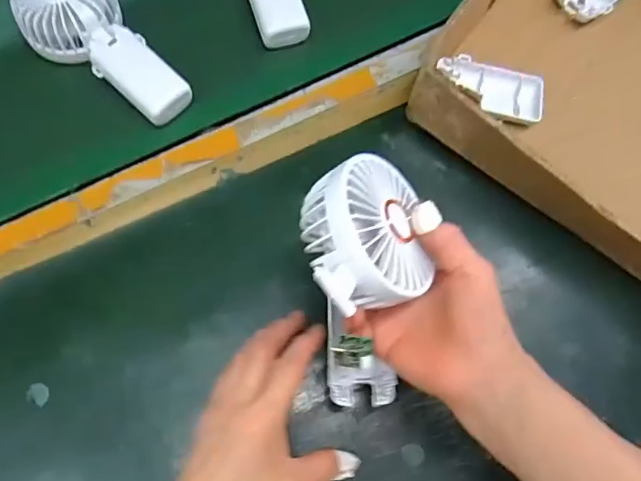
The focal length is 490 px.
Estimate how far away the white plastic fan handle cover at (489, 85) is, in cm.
42.4
